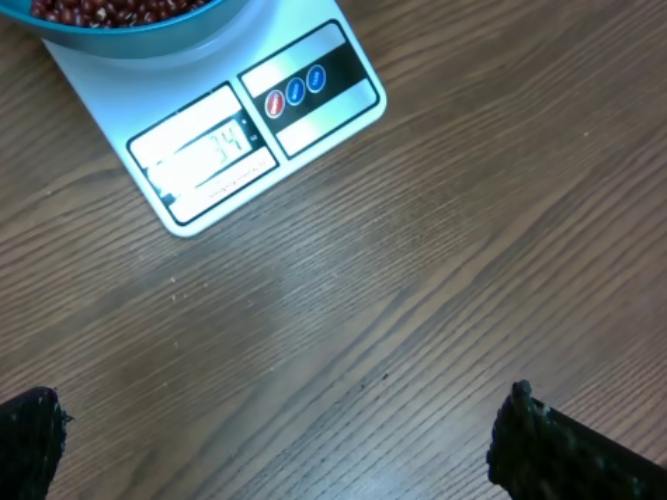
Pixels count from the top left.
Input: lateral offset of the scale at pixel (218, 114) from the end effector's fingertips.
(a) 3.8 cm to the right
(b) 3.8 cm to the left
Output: (b) 3.8 cm to the left
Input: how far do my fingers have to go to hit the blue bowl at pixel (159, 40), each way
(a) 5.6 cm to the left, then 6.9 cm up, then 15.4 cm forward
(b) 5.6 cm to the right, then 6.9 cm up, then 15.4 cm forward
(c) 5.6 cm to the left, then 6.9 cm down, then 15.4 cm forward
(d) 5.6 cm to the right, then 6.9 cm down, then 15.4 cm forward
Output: (a) 5.6 cm to the left, then 6.9 cm up, then 15.4 cm forward
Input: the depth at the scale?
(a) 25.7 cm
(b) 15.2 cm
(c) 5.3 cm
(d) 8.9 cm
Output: (a) 25.7 cm
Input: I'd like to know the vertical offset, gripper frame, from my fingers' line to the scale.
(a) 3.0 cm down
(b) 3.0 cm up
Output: (b) 3.0 cm up
